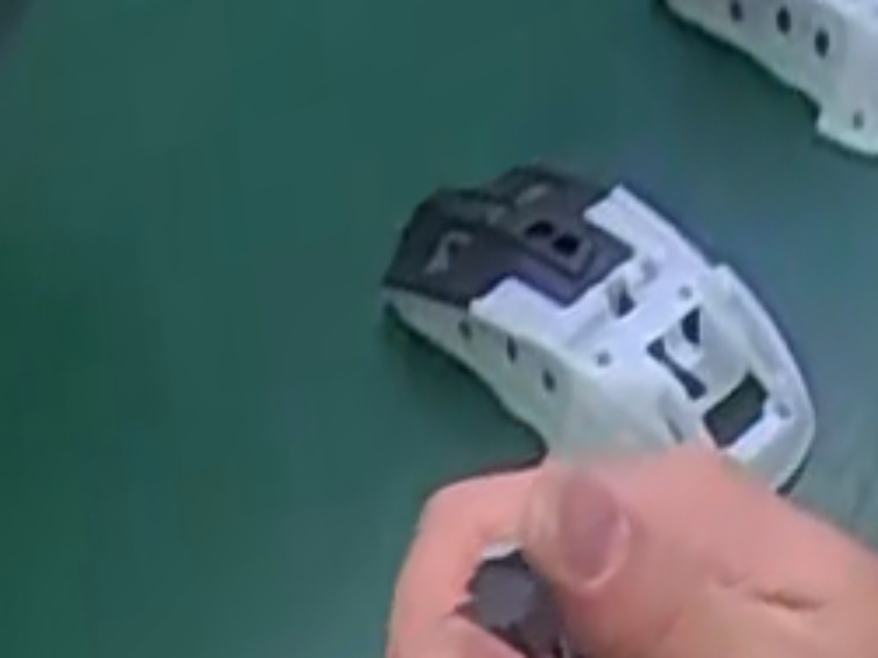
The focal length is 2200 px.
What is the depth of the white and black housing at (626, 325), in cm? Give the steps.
Edge pixels: (443, 188), (784, 486)
Actual size ~ 11.1 cm
Size in pixels = sqrt((784 - 443)**2 + (486 - 188)**2) = 453 px
Distance = focal length * actual size / size in pixels = 2200 * 11.1 / 453 = 53.9 cm
